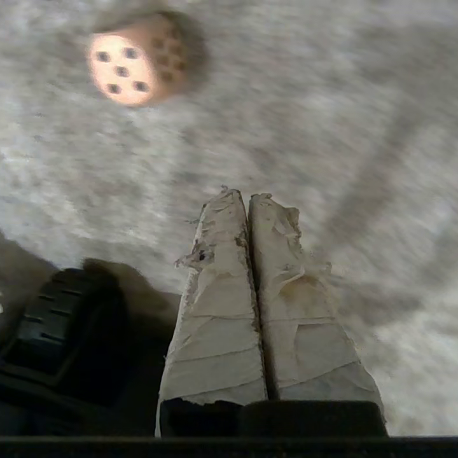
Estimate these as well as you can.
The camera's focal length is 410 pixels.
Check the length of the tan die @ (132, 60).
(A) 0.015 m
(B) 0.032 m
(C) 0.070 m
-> C
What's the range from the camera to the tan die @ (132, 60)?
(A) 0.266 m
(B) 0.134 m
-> A
